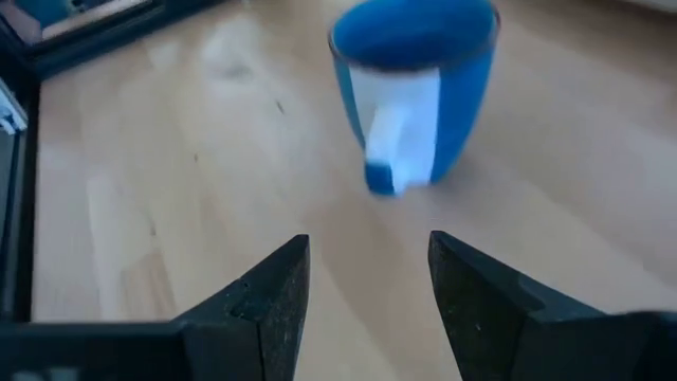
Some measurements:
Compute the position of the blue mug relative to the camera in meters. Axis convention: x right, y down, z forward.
(0.046, -0.089, 0.211)
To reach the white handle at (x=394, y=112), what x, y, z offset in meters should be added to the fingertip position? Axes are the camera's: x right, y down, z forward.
(0.017, -0.058, 0.064)
